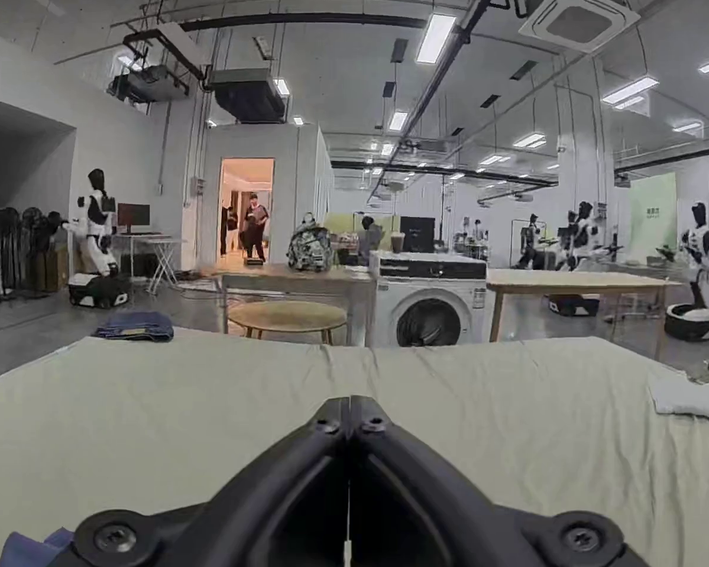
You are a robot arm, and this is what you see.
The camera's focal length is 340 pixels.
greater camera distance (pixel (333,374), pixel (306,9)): pixel (306,9)
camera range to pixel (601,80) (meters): 5.3
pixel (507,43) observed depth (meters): 5.7
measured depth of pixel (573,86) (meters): 5.5
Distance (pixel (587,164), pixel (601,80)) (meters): 2.2
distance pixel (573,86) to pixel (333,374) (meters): 8.0
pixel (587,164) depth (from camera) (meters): 5.7
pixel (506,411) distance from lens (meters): 0.7
